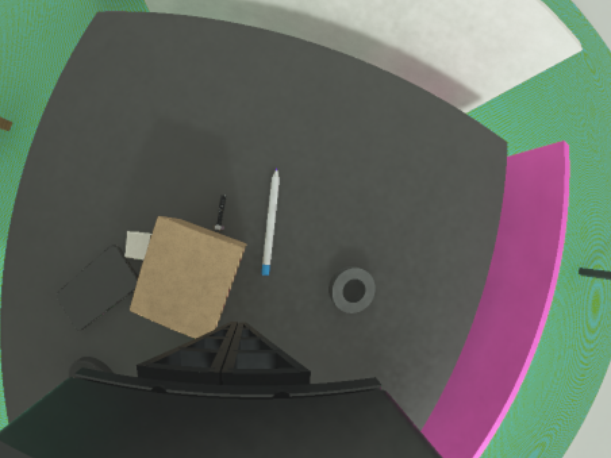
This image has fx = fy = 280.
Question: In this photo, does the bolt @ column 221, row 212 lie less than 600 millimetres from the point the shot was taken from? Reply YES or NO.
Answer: YES.

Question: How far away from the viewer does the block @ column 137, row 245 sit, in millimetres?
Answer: 301 millimetres.

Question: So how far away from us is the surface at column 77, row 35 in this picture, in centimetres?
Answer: 92 centimetres.

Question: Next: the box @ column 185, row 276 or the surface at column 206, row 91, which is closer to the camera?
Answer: The box @ column 185, row 276.

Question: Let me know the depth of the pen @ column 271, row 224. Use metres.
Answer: 0.35 metres.

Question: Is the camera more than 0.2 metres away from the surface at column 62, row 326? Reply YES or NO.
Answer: YES.

